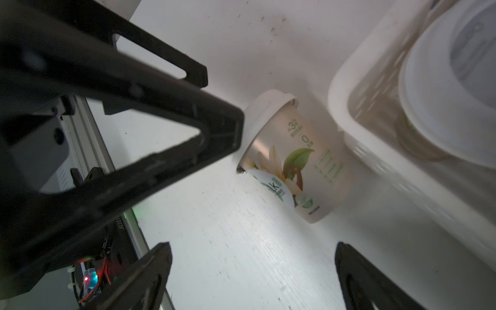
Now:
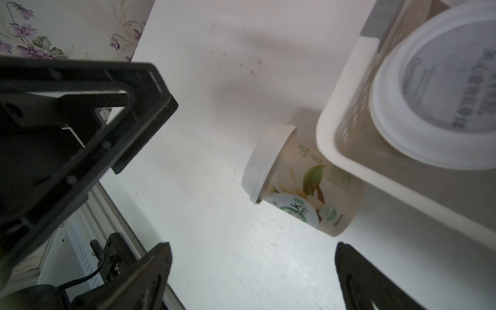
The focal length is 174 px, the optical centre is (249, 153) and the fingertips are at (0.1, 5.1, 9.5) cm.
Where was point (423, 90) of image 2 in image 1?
[473, 64]
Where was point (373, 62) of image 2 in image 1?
[420, 18]
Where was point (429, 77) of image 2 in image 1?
[485, 50]
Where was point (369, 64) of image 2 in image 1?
[415, 18]
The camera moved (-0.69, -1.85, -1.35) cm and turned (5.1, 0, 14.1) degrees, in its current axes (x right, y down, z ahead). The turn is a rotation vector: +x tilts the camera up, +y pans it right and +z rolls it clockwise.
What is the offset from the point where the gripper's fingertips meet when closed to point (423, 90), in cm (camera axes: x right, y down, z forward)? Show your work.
In image 1: (473, 64)
Lens distortion: small
Without the rotation = (473, 64) rotated by (-5.1, 0, -14.1) degrees = (436, 34)
Parallax in y = 34 - 90 = -56 px
Pixels from centre = 34 - 153 = -119 px
Depth = (focal length × move down - pixels from centre × move ahead) / parallax = (174 × (-1.85) - (-119) × (-1.35)) / (-56) = (-321.9 - 160.65) / (-56) = -482.55 / (-56) = 8.6 cm
Right of the camera = (x - centre x) × depth / focal length = (423 - 249) × 8.6 / 174 = 8.6 cm
Down from the camera = (y - centre y) × depth / focal length = (90 - 153) × 8.6 / 174 = -3.1 cm
Offset = (right, down, depth) - fingertips = (8.6, -3.1, 8.6) - (0.1, 5.1, 9.5) = (8.5, -8.2, -0.9) cm
Between the fingers? no
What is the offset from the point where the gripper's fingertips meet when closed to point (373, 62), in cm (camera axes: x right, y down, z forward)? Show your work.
In image 1: (420, 18)
Lens distortion: small
Without the rotation = (420, 18) rotated by (-5.1, 0, -14.1) degrees = (374, 7)
Parallax in y = 7 - 62 = -55 px
Pixels from centre = 7 - 153 = -146 px
Depth = (focal length × move down - pixels from centre × move ahead) / parallax = (174 × (-1.85) - (-146) × (-1.35)) / (-55) = (-321.9 - 197.1) / (-55) = -519 / (-55) = 9.4 cm
Right of the camera ≈ 6.7 cm
Down from the camera ≈ -4.6 cm
Offset = (right, down, depth) - fingertips = (6.7, -4.6, 9.4) - (0.1, 5.1, 9.5) = (6.6, -9.7, -0.1) cm
Between the fingers? no
